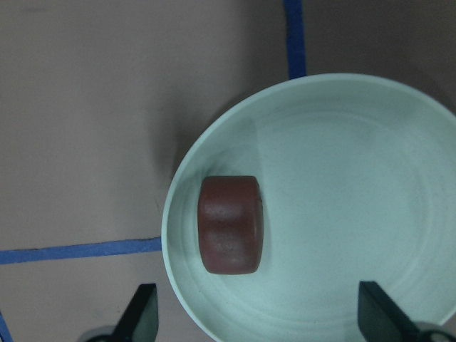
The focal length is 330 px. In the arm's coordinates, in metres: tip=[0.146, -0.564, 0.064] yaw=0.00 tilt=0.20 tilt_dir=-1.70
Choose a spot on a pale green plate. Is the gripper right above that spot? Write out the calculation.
Pale green plate: pixel (349, 153)
Where the gripper would land: (253, 259)
Error right in the image: about 0.061 m
Error up in the image: about 0.052 m
Image right, in the arm's axes = (cos(yaw), sin(yaw)) = (cos(0.00), sin(0.00)) = (1.000, 0.000)
Image up, in the arm's axes = (-sin(yaw), cos(yaw)) = (0.000, 1.000)
Move = error right * image right + error up * image up = 0.061 * (1.000, 0.000) + 0.052 * (0.000, 1.000) = (0.061, 0.052) m
New position = tip + move = (0.146, -0.564) + (0.061, 0.052) = (0.207, -0.512) m
Distance to move = sqrt(0.061^2 + 0.052^2) = 0.080 m
Lined up (within 0.02 m)? 0.080 >= 0.02, so no
